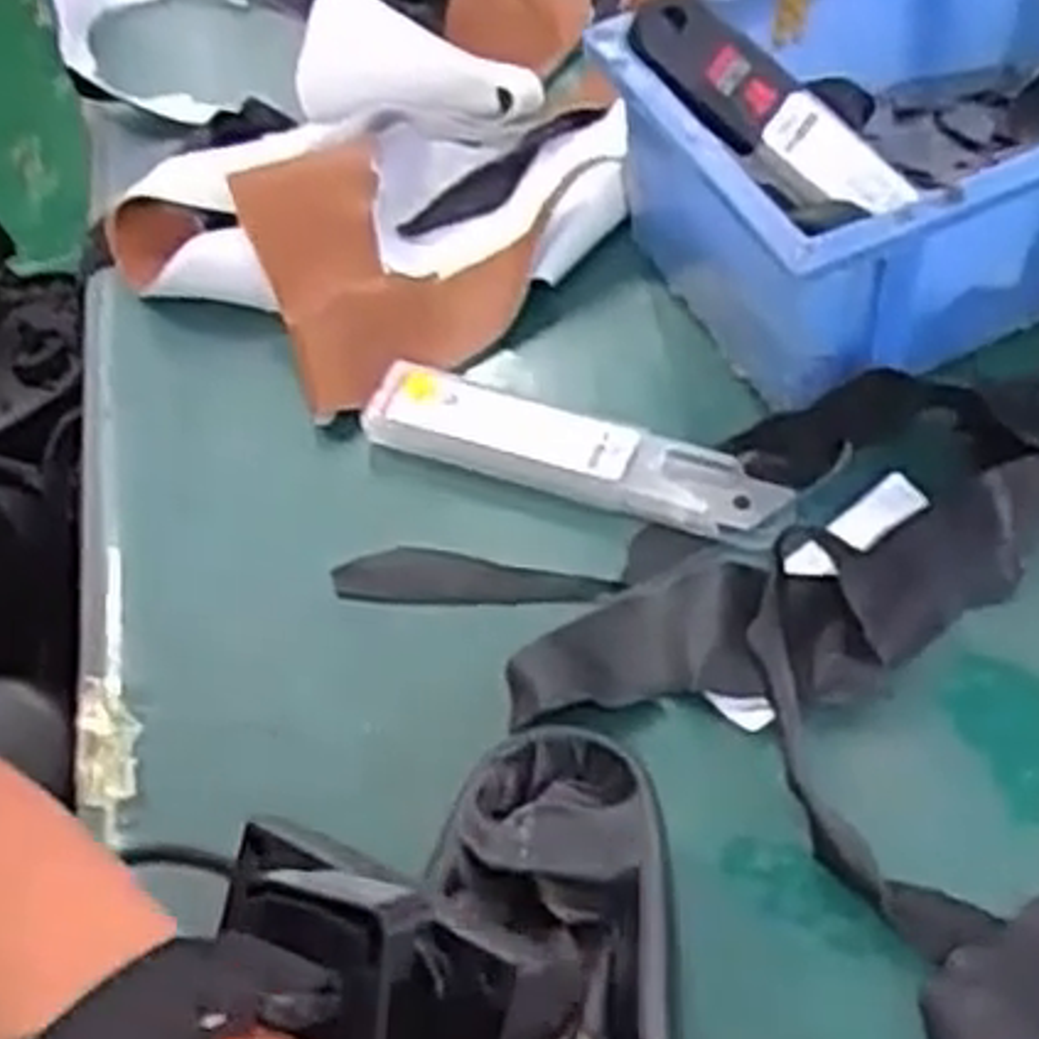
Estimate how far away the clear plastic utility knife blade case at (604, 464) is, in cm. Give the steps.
Opposite edges: (370, 396), (786, 519)
Physical span ≈ 12.5 cm
Span in pixels = √((786 - 370)² + (519 - 396)²) = 434 px
Focal length ≈ 1560 px
Depth = focal length · physical span / span in pixels = 1560 · 12.5 / 434 = 44.9 cm
